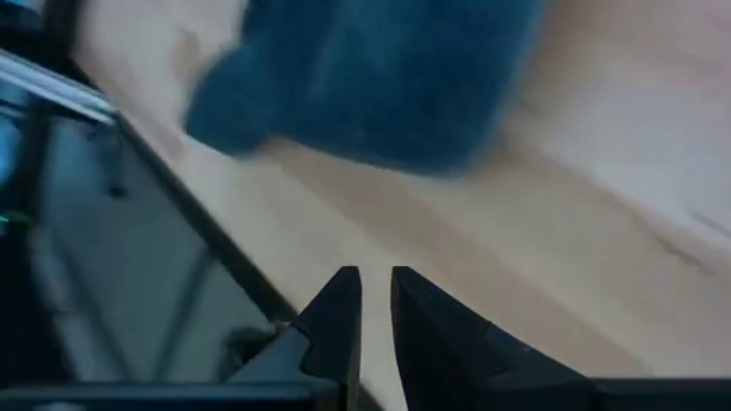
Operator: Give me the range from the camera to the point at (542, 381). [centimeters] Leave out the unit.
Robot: 5.9
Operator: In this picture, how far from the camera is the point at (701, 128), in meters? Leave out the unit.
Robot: 0.148
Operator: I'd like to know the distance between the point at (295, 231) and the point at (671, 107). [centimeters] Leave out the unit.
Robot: 17.7
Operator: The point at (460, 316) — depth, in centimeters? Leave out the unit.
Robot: 7.9
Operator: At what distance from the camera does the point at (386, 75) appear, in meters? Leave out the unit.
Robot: 0.184
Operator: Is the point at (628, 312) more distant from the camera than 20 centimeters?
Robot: No.
